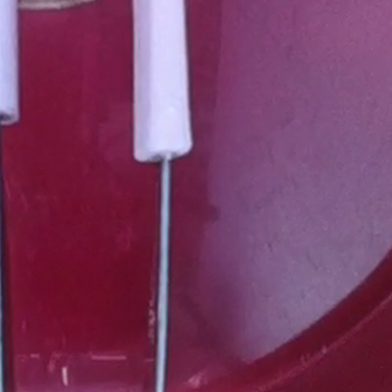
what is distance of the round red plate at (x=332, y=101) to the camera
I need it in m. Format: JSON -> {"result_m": 0.136}
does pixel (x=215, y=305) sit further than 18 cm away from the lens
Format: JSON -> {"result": false}
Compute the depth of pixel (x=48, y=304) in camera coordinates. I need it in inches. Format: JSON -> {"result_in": 5.0}
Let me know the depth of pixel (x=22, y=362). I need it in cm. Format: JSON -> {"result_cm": 12.8}
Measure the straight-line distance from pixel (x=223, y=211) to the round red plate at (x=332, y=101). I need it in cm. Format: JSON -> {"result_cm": 3.7}
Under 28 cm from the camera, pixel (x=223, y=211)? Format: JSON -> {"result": true}
